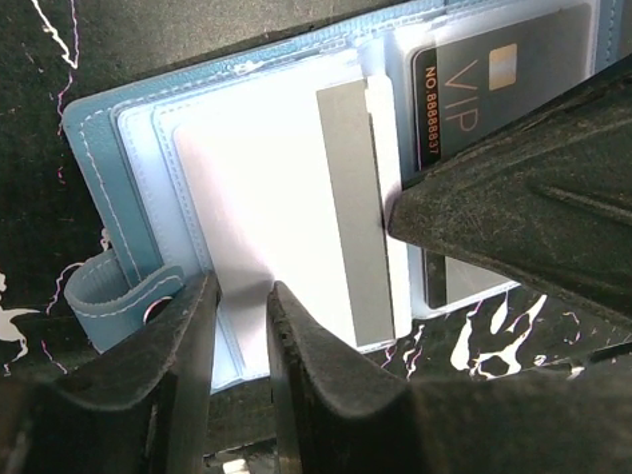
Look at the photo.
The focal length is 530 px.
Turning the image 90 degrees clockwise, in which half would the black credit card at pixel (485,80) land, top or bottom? bottom
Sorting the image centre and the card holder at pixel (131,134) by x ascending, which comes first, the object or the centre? the object
